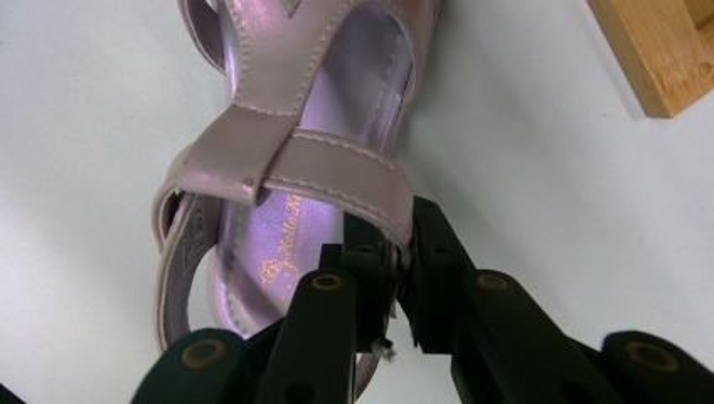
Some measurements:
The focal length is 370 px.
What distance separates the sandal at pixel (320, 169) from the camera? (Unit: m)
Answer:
approximately 0.074 m
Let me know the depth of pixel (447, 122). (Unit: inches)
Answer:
approximately 5.3 in
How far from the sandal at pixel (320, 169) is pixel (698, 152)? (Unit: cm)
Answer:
approximately 15.4 cm
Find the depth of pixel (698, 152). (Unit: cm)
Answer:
approximately 14.0 cm
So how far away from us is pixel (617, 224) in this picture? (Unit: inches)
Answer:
approximately 5.7 in
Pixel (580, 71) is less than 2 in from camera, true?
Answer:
no
